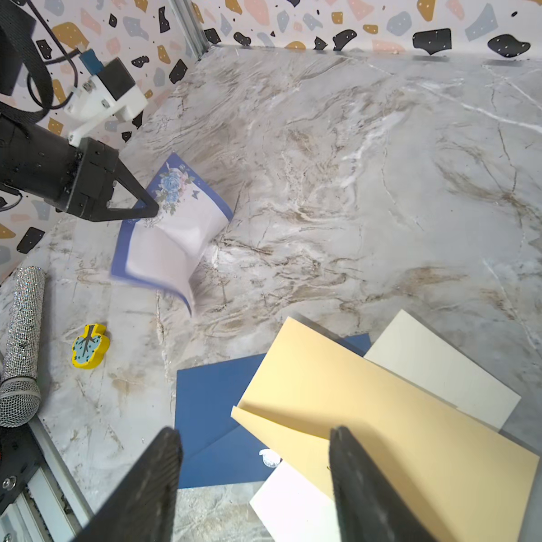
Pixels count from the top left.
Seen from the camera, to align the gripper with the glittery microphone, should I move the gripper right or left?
Left.
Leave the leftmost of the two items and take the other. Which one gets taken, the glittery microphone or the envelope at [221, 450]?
The envelope.
